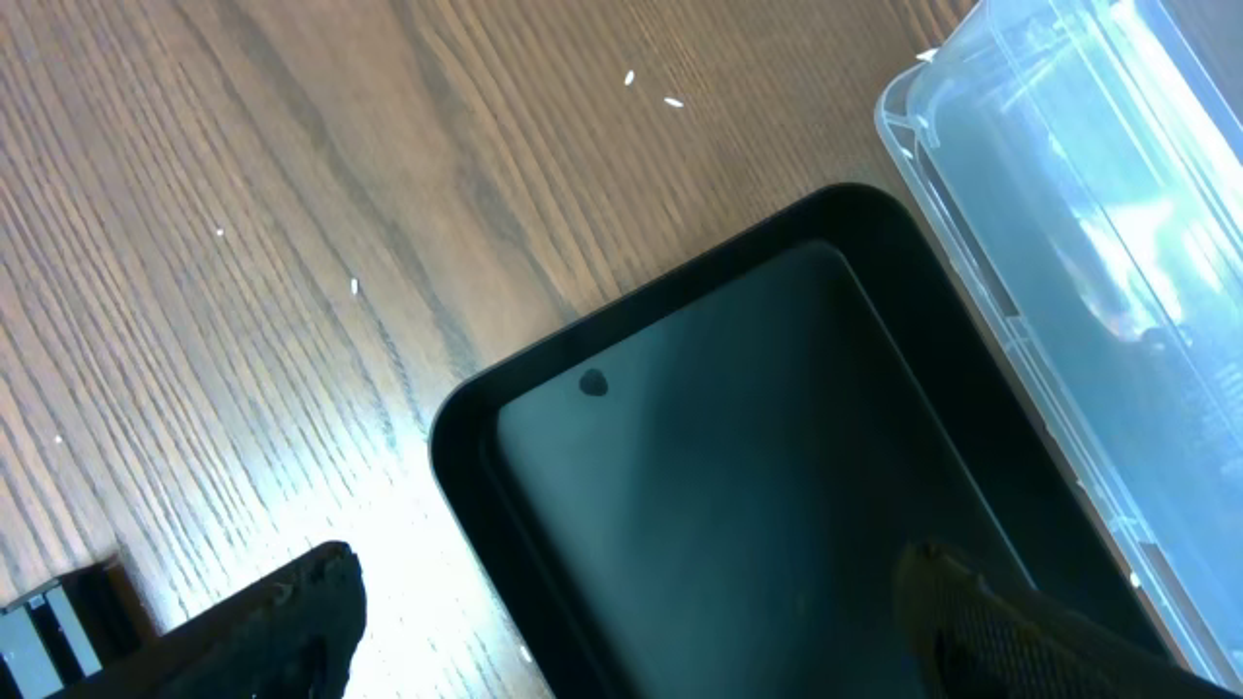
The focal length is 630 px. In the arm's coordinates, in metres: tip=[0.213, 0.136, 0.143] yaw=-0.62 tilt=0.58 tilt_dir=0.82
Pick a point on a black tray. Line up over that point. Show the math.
Black tray: at (702, 459)
Going straight down, the gripper lands at: (589, 482)
Error right in the image ≈ 0.045 m
Error up in the image ≈ 0.010 m
Image right, in the arm's axes = (cos(yaw), sin(yaw)) = (cos(-0.62), sin(-0.62)) = (0.814, -0.581)
Image up, in the arm's axes = (-sin(yaw), cos(yaw)) = (0.581, 0.814)
Move = error right × image right + error up × image up = 0.045 × (0.814, -0.581) + 0.010 × (0.581, 0.814) = (0.042, -0.018) m
Target = tip + move = (0.213, 0.136) + (0.042, -0.018) = (0.255, 0.118) m
Length of the move = √(0.042² + (-0.018)²) = 0.046 m
Lined up already (within 0.02 m)? 0.046 ≥ 0.02, so no
